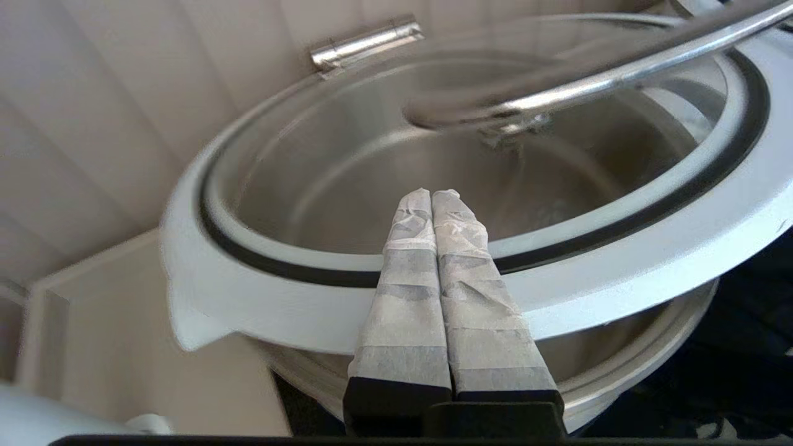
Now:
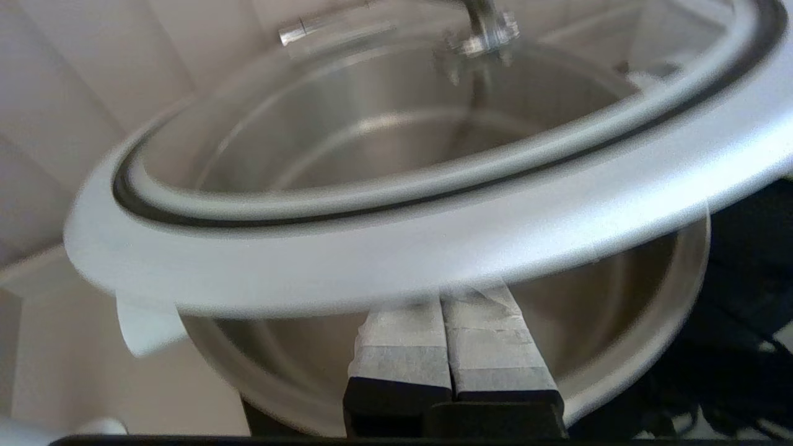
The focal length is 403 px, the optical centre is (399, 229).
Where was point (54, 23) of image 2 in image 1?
[112, 47]
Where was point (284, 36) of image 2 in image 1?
[316, 56]
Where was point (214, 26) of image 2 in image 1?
[252, 48]
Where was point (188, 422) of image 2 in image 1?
[226, 419]
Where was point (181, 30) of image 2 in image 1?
[222, 51]
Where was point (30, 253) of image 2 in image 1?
[76, 260]
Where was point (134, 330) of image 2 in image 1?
[185, 327]
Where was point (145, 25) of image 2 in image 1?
[191, 47]
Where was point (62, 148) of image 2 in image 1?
[110, 162]
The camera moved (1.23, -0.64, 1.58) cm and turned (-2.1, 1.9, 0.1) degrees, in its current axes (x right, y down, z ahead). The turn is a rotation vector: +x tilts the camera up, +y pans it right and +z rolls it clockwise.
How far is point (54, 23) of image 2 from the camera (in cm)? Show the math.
In image 1: (112, 47)
Lens distortion: small
Corrected for the turn = (112, 47) rotated by (2.1, -1.9, -0.1) degrees = (86, 25)
Parallax in x = 86 − 54 = 32 px
Pixels from centre = 86 − 399 = -313 px
Depth = (focal length × move right − pixels from centre × move ahead) / parallax = (403 × 1.23 − (-313) × 1.58) / 32 = (495.69 − (-494.54)) / 32 = 990.23 / 32 = 30.9 cm
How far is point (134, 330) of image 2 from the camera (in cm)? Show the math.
In image 1: (185, 327)
Lens distortion: small
Corrected for the turn = (185, 327) rotated by (2.1, -1.9, -0.1) degrees = (170, 314)
Parallax in x = 170 − 134 = 36 px
Pixels from centre = 170 − 399 = -229 px
Depth = (focal length × move right − pixels from centre × move ahead) / parallax = (403 × 1.23 − (-229) × 1.58) / 36 = (495.69 − (-361.82)) / 36 = 857.51 / 36 = 23.8 cm
